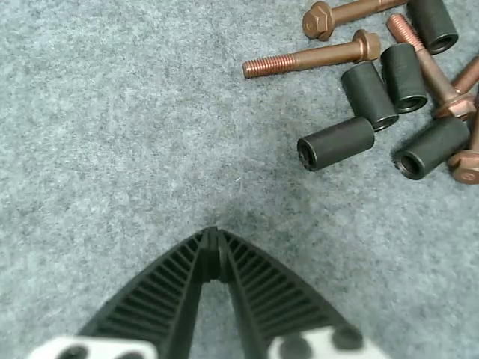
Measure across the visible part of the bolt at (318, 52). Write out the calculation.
Actual span ≈ 7.6 cm
Opposite edges: (242, 66), (380, 42)
Apparent span = √((380 − 242)² + (66 − 42)²) = 140 px
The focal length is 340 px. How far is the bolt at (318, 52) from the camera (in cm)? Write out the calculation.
Distance = focal length × actual span ÷ apparent span = 340 × 7.6 ÷ 140 = 18.5 cm
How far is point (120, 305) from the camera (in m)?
0.09
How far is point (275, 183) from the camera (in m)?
0.17
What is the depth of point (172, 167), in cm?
17.2
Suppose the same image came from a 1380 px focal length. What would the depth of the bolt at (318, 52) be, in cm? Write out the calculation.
Distance = focal length × actual span ÷ apparent span = 1380 × 7.6 ÷ 140 = 74.9 cm
